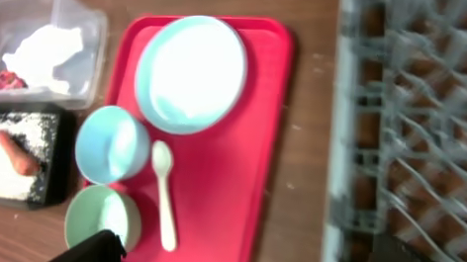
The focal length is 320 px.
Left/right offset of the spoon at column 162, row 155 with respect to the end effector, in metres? Left by 0.124 metres.
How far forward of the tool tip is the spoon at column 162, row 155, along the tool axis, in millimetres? 349 millimetres.
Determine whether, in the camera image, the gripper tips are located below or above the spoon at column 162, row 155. Below.
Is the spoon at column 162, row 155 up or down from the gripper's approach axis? Down.
